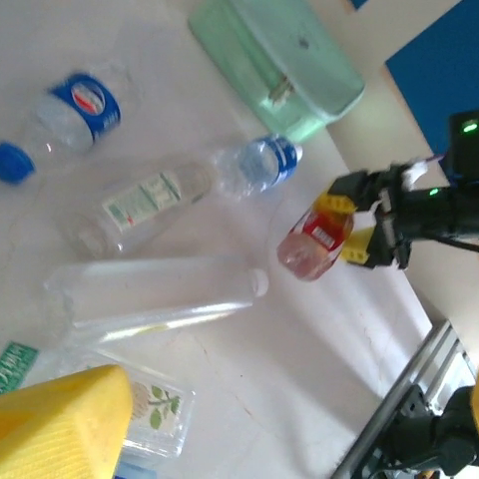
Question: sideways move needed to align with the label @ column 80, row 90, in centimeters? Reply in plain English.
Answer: The left-right offset of the label @ column 80, row 90 with respect to the end effector is 19.1 cm to the left.

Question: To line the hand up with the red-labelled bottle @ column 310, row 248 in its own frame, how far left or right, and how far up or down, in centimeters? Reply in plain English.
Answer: To center the red-labelled bottle @ column 310, row 248 on the tool axis, the gripper moves 1.3 cm to the right and 11.4 cm down.

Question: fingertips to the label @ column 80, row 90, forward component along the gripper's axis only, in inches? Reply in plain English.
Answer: The approach depth from the fingertips to the label @ column 80, row 90 is about 11.5 in.

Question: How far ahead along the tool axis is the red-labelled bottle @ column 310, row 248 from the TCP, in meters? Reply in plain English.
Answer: The along-axis distance from the fingertips to the red-labelled bottle @ column 310, row 248 works out to 0.295 m.

